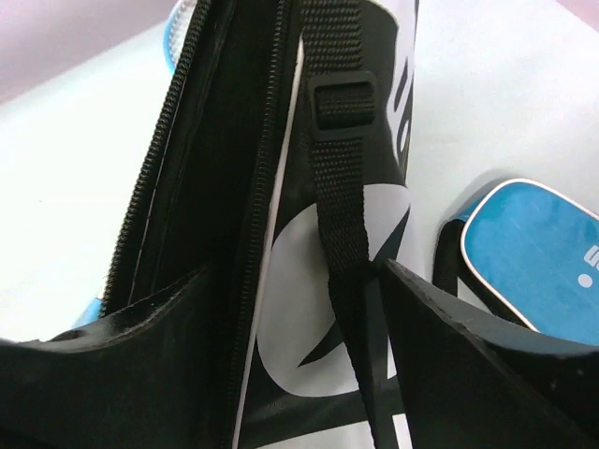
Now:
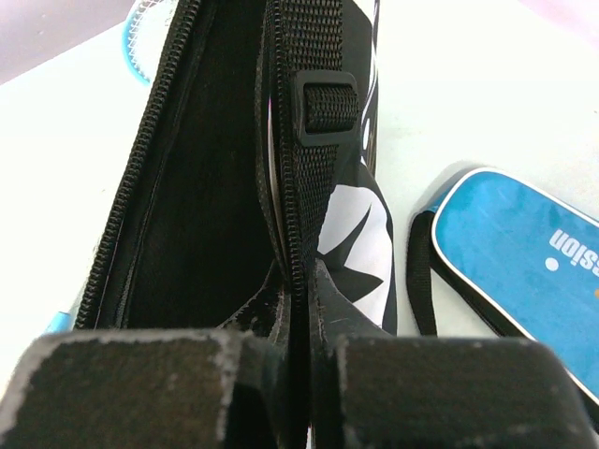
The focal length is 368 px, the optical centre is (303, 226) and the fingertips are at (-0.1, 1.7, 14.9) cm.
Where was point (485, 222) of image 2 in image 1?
[516, 233]
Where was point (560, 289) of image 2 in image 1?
[592, 307]
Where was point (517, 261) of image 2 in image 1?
[548, 275]
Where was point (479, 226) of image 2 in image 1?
[510, 238]
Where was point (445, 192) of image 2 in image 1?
[476, 201]
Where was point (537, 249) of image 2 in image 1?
[570, 264]
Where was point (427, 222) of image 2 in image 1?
[456, 230]
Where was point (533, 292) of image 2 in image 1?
[564, 308]
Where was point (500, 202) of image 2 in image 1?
[533, 214]
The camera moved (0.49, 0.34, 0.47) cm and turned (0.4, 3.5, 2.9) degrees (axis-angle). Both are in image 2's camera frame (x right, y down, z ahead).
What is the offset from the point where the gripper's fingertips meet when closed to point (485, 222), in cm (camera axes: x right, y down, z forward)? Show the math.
Same point in image 1: (516, 233)
Lens distortion: small
Corrected for the turn = (516, 233) rotated by (-0.4, -3.5, -2.9) degrees = (487, 225)
Shift in y = 225 - 222 = 3 px, too small to triangulate
Depth: about 28.9 cm
Right of the camera = (x - centre x) * depth / focal length = (485 - 303) * 28.9 / 368 = 14.3 cm
Down from the camera = (y - centre y) * depth / focal length = (222 - 226) * 28.9 / 368 = -0.3 cm
Offset = (right, down, depth) - fingertips = (14.3, -0.3, 28.9) - (-0.1, 1.7, 14.9) = (14.4, -2.0, 14.0) cm
Between the fingers? no
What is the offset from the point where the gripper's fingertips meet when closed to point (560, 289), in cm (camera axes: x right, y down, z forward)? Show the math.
Same point in image 1: (592, 307)
Lens distortion: small
Corrected for the turn = (592, 307) rotated by (-0.4, -3.5, -2.9) degrees = (561, 292)
Shift in y = 292 - 289 = 3 px, too small to triangulate
Depth: about 27.4 cm
Right of the camera: about 19.4 cm
Down from the camera: about 4.8 cm
Offset = (right, down, depth) - fingertips = (19.4, 4.8, 27.4) - (-0.1, 1.7, 14.9) = (19.5, 3.1, 12.5) cm
Between the fingers? no
